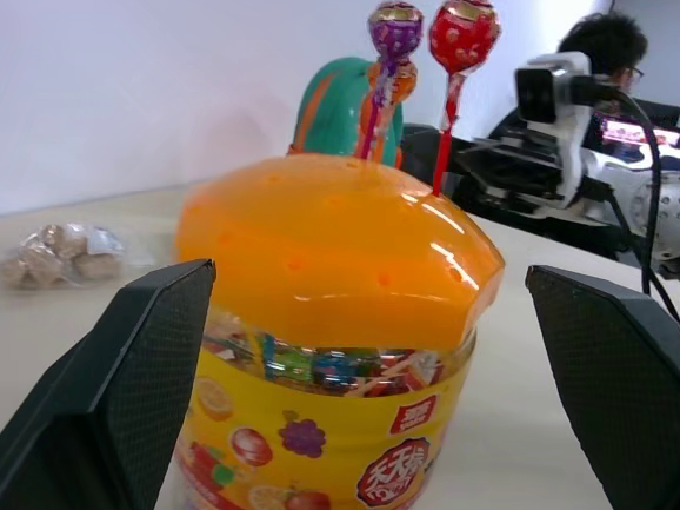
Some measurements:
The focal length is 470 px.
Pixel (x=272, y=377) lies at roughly 13.9 cm from the camera.
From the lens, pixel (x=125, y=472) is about 6.2 cm away.
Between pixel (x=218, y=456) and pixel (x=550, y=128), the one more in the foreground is pixel (x=218, y=456).
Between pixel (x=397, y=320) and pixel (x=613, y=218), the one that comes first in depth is pixel (x=397, y=320).
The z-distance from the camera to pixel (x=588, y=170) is 34.4 cm.
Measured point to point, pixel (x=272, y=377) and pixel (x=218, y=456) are 4.3 cm apart.
